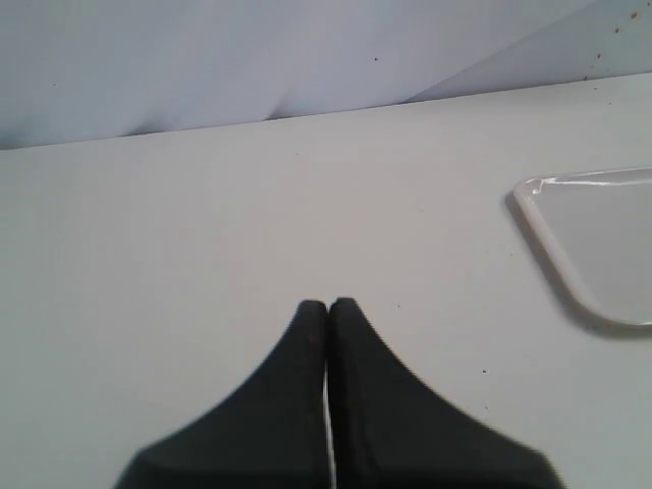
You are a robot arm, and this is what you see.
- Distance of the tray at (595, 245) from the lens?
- About 42.6 centimeters from the camera.
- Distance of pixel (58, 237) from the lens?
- About 55.3 centimeters from the camera.
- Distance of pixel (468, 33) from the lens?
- About 66.7 centimeters from the camera.
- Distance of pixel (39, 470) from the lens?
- About 31.9 centimeters from the camera.
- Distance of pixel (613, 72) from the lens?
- About 70.8 centimeters from the camera.
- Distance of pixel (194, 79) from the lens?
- About 68.7 centimeters from the camera.
